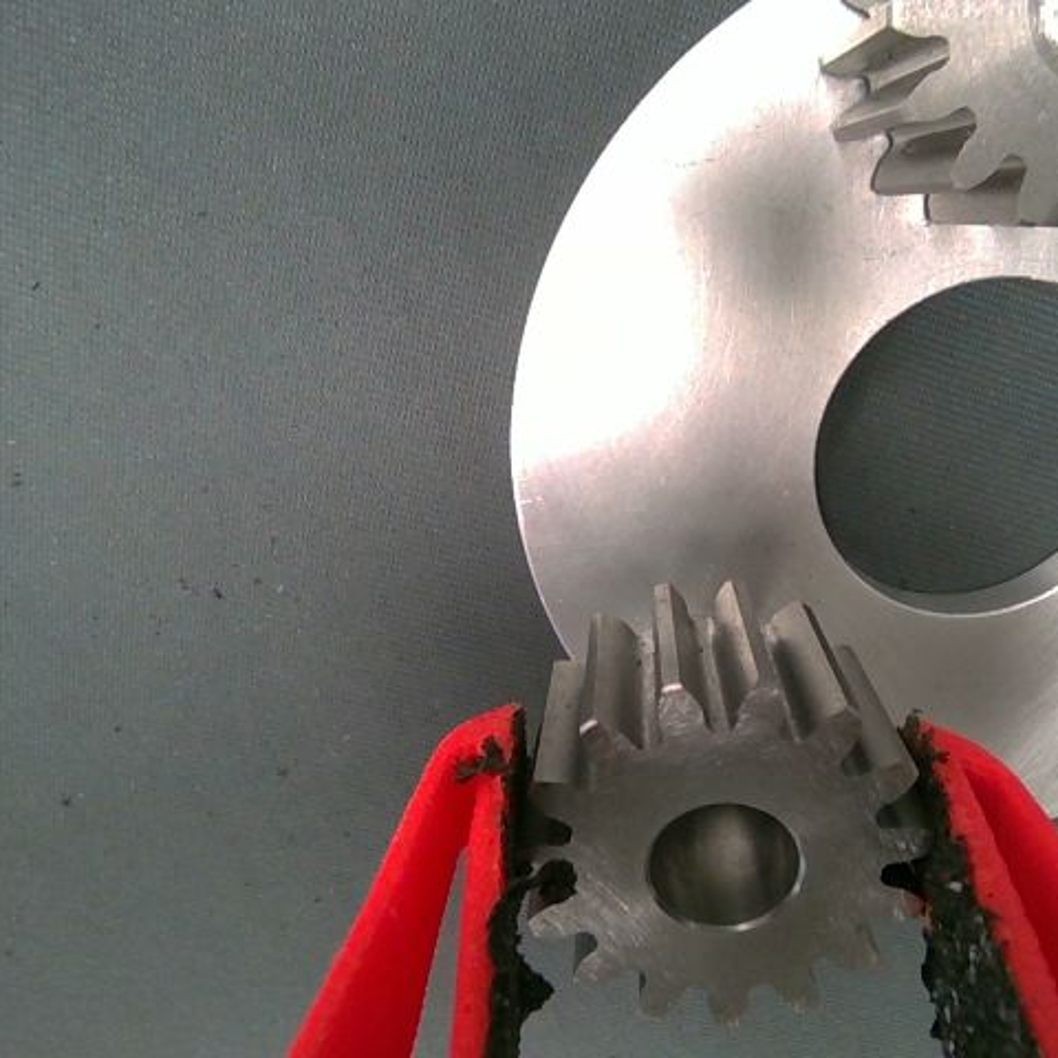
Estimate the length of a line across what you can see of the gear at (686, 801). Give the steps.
True size ~ 3.6 cm
Endpoints: (533, 799), (908, 805)
Size in pixels = sqrt((908 - 533)**2 + (805 - 799)**2) = 375 px
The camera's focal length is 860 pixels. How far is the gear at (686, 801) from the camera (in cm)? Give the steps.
Distance = focal length * true size / size in pixels = 860 * 3.6 / 375 = 8.3 cm
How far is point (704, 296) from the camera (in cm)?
11.9
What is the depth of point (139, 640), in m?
0.140
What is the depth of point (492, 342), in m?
0.125
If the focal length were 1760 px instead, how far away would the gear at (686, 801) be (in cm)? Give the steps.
Distance = focal length * true size / size in pixels = 1760 * 3.6 / 375 = 16.9 cm
